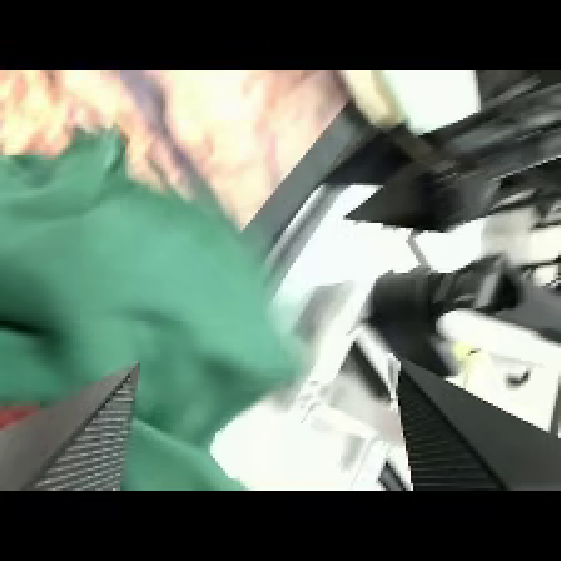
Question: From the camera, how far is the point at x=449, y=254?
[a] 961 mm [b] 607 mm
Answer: a

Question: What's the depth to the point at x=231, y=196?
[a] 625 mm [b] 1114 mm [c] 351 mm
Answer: a

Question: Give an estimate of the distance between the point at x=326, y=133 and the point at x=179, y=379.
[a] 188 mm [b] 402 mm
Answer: b

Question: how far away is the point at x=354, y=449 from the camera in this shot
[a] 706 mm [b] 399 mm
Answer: a

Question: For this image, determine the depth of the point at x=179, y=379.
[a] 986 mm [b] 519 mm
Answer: b

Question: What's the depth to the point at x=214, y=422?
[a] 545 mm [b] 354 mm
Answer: a

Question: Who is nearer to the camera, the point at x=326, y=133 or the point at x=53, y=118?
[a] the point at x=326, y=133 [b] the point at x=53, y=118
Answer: b

